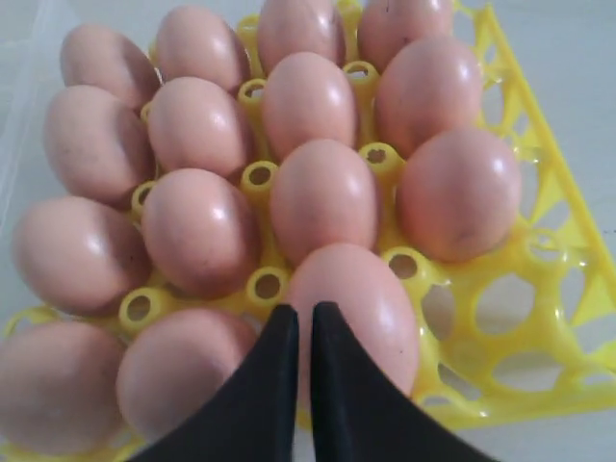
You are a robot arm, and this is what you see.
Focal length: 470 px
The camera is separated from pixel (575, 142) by 24.3 centimetres.
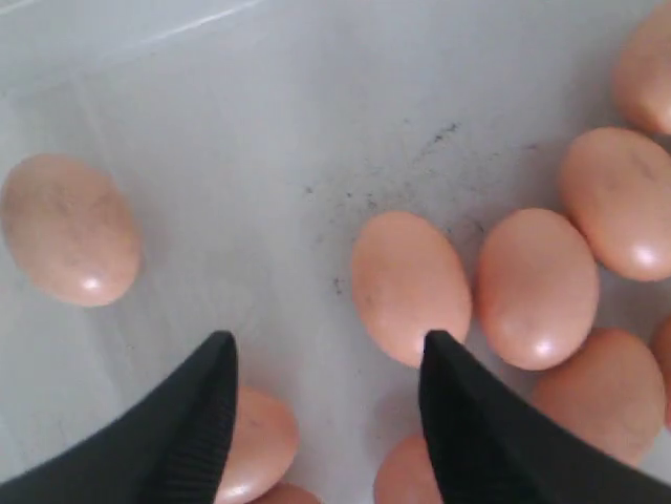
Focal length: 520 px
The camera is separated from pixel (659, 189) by 17.7 centimetres.
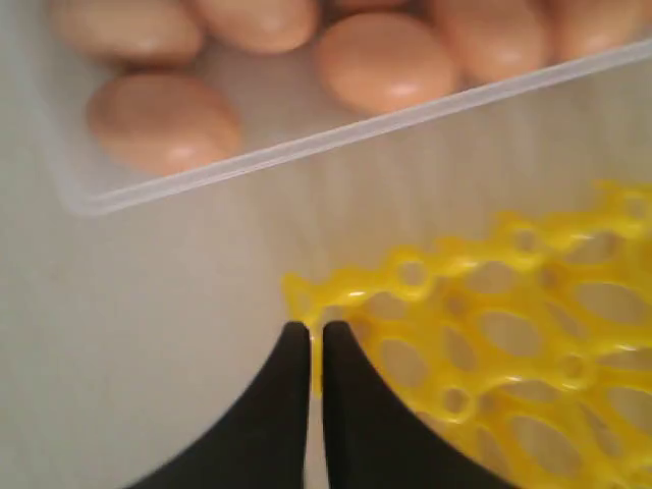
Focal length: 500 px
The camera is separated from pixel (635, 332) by 25.0 centimetres.
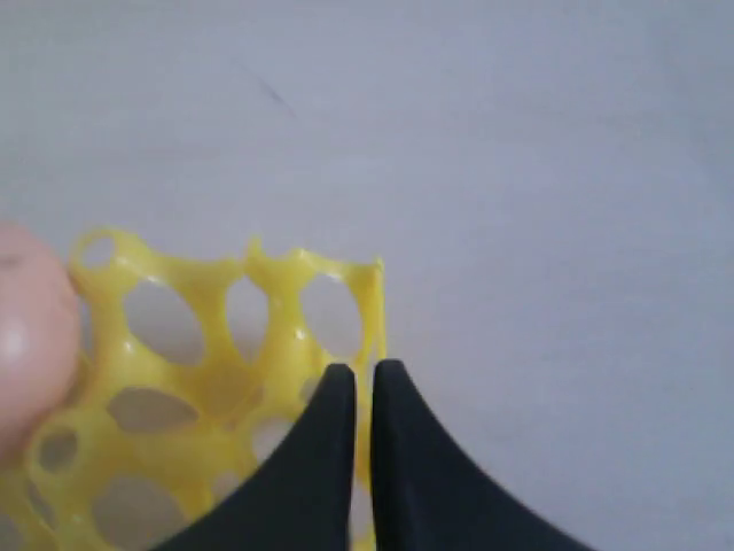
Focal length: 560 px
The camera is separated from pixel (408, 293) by 19.2 centimetres.
